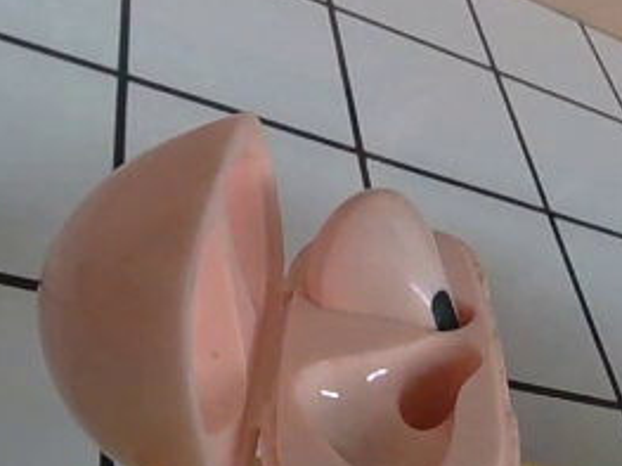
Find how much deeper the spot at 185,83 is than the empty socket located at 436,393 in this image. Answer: 0.265 m
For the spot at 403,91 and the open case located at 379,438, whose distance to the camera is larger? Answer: the spot at 403,91
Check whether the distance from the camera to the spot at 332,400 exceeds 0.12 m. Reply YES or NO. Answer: NO
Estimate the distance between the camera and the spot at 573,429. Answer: 0.332 m
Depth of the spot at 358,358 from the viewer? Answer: 0.083 m
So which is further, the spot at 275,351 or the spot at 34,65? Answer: the spot at 34,65
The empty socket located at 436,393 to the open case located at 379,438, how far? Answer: 0.008 m
